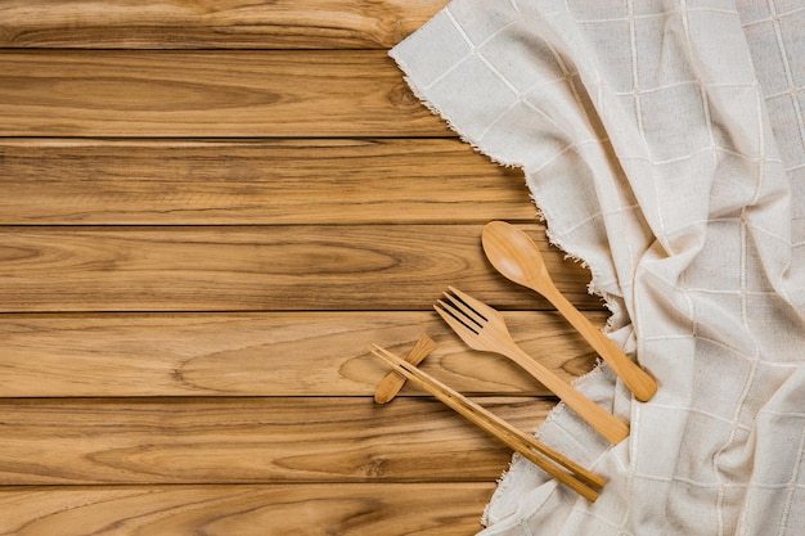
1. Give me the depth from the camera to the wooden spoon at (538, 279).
Roughly 101.6 cm.
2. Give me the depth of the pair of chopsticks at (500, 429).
Roughly 100.0 cm.
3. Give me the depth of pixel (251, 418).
Roughly 103.0 cm.
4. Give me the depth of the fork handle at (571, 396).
Roughly 100.2 cm.
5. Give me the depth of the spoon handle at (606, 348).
Roughly 99.7 cm.
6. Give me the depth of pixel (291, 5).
Roughly 104.8 cm.
